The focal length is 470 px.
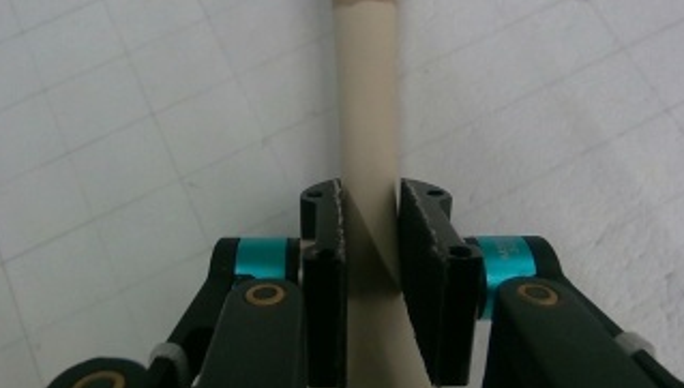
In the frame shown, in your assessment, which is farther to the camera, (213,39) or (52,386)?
(213,39)

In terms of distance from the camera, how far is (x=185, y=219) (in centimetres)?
11.1

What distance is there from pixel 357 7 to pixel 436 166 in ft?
0.138

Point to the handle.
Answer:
(363, 108)

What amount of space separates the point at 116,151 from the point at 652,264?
0.132 m

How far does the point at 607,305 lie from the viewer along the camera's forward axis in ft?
0.353

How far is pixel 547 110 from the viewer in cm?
11.9

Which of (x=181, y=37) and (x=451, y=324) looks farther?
(x=181, y=37)

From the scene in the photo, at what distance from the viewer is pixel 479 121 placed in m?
0.118

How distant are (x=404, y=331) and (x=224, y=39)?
8.7 cm

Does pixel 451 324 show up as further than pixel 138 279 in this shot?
No

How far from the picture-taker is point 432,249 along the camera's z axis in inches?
2.87

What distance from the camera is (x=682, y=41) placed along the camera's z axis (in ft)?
0.409

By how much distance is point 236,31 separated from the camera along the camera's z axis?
0.124 m

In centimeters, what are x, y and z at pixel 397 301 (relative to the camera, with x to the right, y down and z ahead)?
(1.1, 2.1, 9.3)

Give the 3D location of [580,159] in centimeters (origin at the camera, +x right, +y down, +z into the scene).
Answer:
(5.8, -0.8, 11.6)

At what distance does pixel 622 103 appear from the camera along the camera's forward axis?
0.394 feet

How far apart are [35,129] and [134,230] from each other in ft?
0.128
